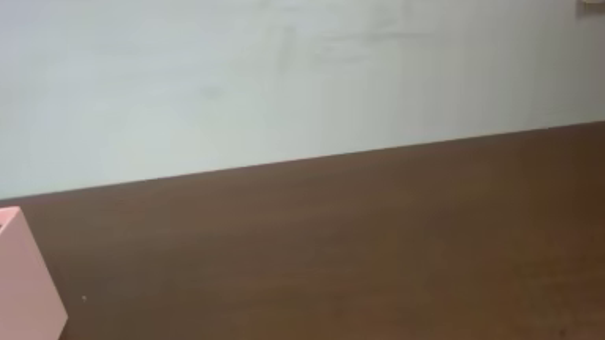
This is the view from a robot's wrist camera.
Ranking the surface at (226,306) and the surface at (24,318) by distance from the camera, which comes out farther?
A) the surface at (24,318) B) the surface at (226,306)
B
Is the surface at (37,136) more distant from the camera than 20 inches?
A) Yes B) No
A
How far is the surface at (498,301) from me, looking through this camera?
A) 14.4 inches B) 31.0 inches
A
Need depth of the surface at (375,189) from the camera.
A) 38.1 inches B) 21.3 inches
B
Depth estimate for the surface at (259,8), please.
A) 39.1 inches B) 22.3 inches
B
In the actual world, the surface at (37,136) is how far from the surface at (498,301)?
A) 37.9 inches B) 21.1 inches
B
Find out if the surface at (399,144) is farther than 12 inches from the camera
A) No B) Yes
B
